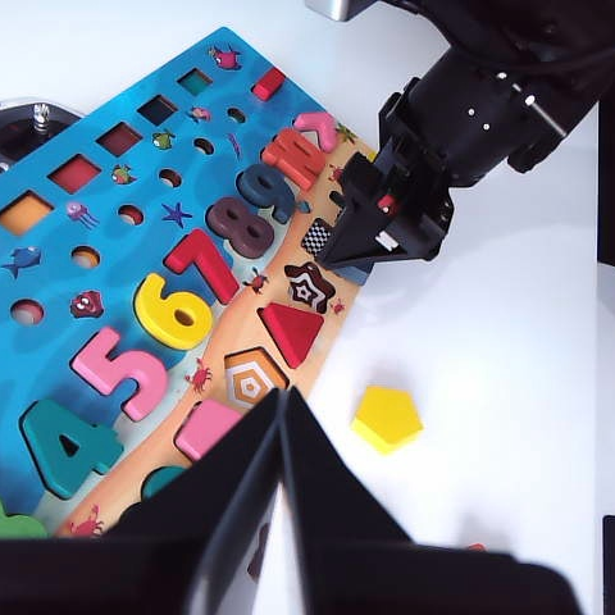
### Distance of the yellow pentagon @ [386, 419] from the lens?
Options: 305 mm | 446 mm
305 mm

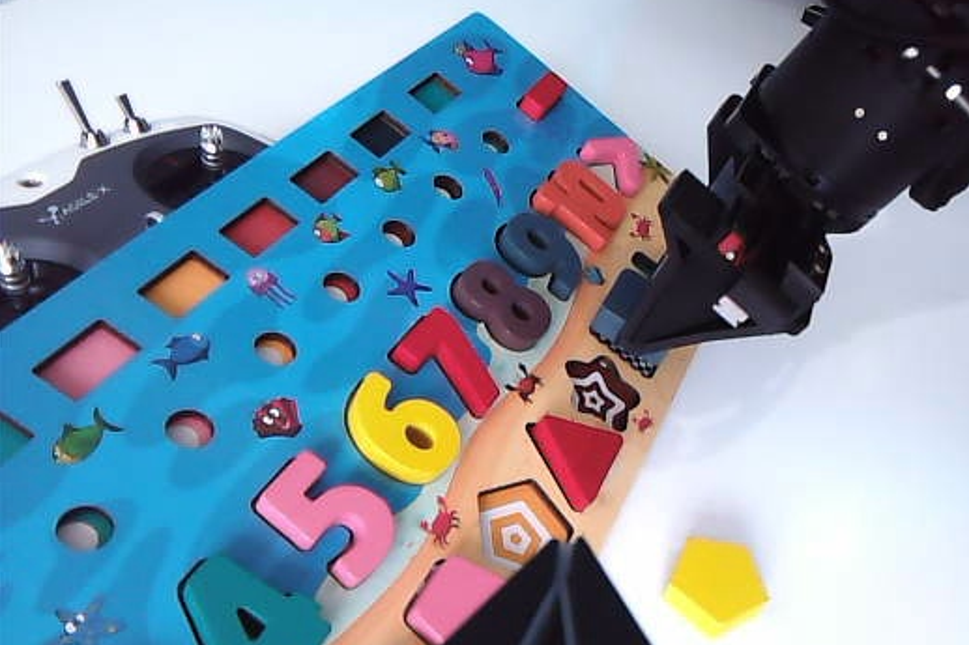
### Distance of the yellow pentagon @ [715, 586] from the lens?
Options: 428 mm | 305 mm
305 mm

